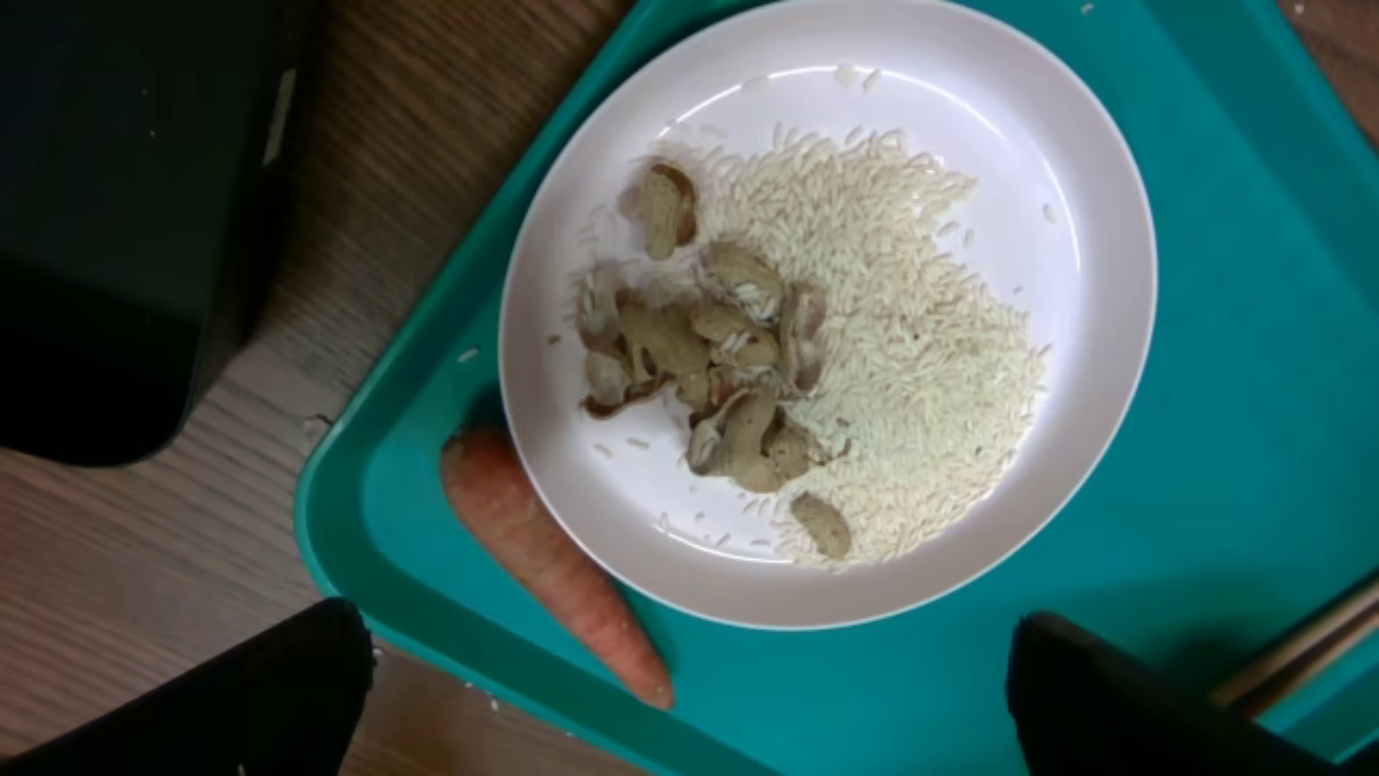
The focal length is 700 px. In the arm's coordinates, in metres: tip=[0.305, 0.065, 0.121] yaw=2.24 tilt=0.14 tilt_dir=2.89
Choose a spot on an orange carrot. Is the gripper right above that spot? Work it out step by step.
Orange carrot: at (496, 503)
Going straight down, the gripper lands at: (649, 368)
Gap right in the image: about -0.044 m
Gap up in the image: about -0.036 m
Image right, in the arm's axes = (cos(yaw), sin(yaw)) = (cos(2.24), sin(2.24)) = (-0.620, 0.784)
Image up, in the arm's axes = (-sin(yaw), cos(yaw)) = (-0.784, -0.620)
Move = gap right * image right + gap up * image up = -0.044 * (-0.620, 0.784) + (-0.036) * (-0.784, -0.620) = (0.056, -0.012) m
Target = tip + move = (0.305, 0.065) + (0.056, -0.012) = (0.361, 0.053) m
Distance to move = sqrt(0.056^2 + (-0.012)^2) = 0.057 m
Lined up (within 0.02 m)? 0.057 >= 0.02, so no
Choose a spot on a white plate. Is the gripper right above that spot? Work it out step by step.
White plate: at (987, 104)
Going straight down, the gripper lands at: (649, 368)
Gap right in the image: about 0.091 m
Gap up in the image: about 0.070 m
Image right, in the arm's axes = (cos(yaw), sin(yaw)) = (cos(2.24), sin(2.24)) = (-0.620, 0.784)
Image up, in the arm's axes = (-sin(yaw), cos(yaw)) = (-0.784, -0.620)
Move = gap right * image right + gap up * image up = 0.091 * (-0.620, 0.784) + 0.070 * (-0.784, -0.620) = (-0.111, 0.028) m
Target = tip + move = (0.305, 0.065) + (-0.111, 0.028) = (0.194, 0.093) m
Distance to move = sqrt((-0.111)^2 + 0.028^2) = 0.114 m
Lined up (within 0.02 m)? 0.114 >= 0.02, so no
